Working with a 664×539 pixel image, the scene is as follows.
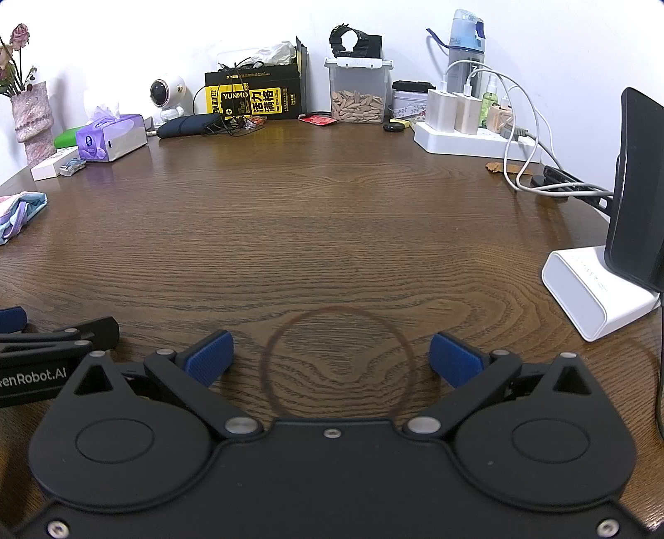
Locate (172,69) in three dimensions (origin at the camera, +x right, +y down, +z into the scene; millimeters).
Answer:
(-351, -416, 536)

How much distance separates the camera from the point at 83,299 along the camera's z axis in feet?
0.579

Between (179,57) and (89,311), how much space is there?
611 millimetres

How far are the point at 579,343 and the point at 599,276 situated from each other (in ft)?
0.156

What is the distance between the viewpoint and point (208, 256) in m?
0.216

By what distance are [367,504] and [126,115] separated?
614 millimetres

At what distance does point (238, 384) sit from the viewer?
139 mm

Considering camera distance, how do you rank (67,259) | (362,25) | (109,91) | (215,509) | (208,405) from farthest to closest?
1. (362,25)
2. (109,91)
3. (67,259)
4. (208,405)
5. (215,509)

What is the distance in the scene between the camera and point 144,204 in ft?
0.946

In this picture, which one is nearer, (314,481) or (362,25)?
(314,481)

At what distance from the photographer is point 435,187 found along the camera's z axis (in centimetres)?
31.1

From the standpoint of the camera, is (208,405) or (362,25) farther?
(362,25)

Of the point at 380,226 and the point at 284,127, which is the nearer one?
the point at 380,226

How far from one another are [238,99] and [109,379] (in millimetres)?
571

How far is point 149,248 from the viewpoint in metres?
0.226

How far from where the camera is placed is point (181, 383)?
6.7cm

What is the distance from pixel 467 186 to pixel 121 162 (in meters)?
0.508

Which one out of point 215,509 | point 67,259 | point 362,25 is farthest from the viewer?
point 362,25

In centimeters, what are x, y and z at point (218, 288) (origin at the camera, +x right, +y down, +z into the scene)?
(-7.2, 1.9, 19.0)

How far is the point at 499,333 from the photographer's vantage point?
0.162m

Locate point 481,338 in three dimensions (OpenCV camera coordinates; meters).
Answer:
(0.084, 0.045, 0.159)

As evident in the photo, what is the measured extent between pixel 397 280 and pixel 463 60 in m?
0.489

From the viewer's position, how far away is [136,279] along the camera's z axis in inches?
7.70
